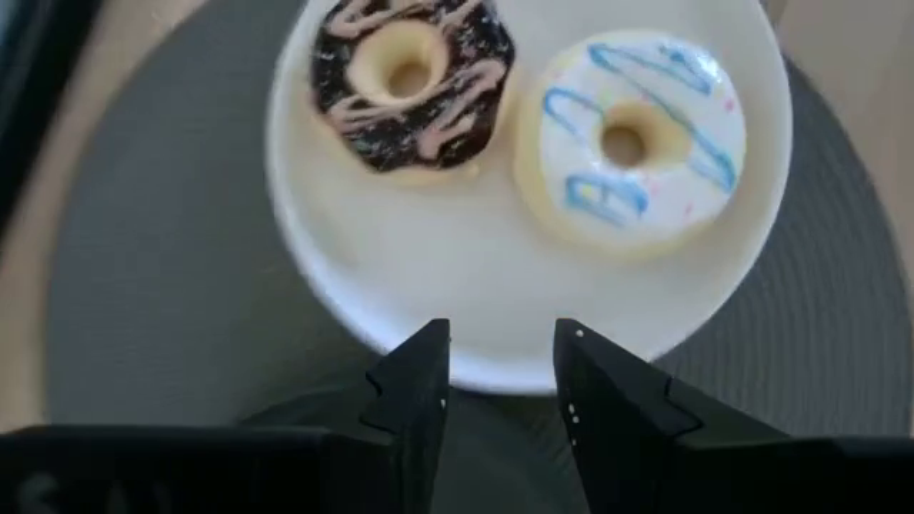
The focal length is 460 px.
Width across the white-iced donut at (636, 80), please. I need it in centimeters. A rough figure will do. About 8 cm
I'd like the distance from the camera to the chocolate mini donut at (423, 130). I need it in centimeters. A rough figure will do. About 16 cm
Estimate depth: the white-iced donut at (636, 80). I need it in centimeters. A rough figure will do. About 15 cm
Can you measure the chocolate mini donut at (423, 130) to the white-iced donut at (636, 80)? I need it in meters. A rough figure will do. About 0.07 m
